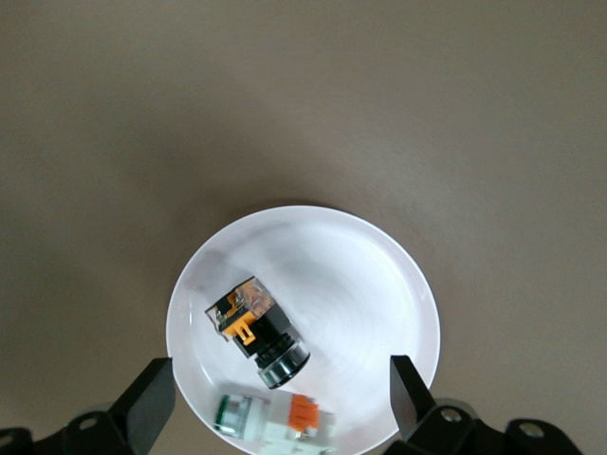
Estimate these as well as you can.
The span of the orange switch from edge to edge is 0.037 m.
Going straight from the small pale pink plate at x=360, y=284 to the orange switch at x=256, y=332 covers 0.078 m.
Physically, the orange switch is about 0.065 m in length.
